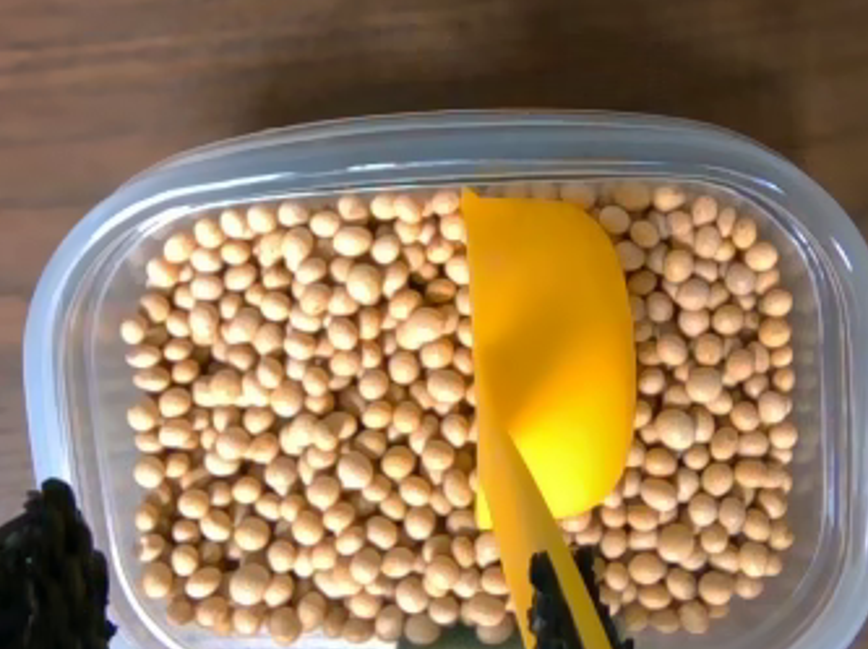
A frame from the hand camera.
1. How far away along the pointing direction is the yellow scoop at [548, 290] from the gripper fingertips? A rough figure will do.
I'd say 6 centimeters.
2. Lateral shift needed to align the end effector with the yellow scoop at [548, 290]? A rough figure will do.
About 1 centimeter to the right, I think.
